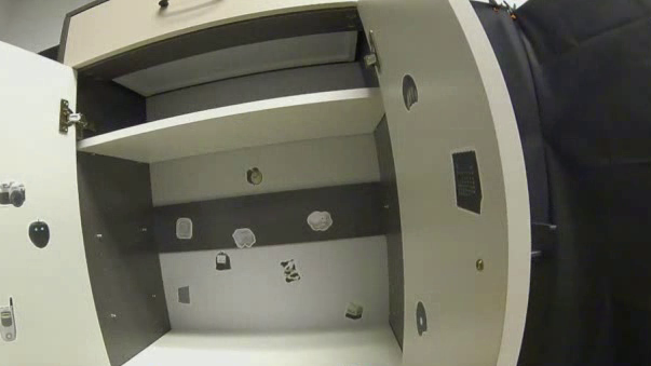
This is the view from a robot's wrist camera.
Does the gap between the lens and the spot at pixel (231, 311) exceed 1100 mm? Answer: nope
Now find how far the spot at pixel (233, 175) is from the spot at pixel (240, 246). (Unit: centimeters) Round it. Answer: 13 cm
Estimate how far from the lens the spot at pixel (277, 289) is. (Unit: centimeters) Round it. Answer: 49 cm
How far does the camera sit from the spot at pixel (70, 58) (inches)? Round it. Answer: 11 in
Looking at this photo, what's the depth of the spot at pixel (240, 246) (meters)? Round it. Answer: 0.49 m
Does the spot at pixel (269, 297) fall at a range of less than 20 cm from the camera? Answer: nope
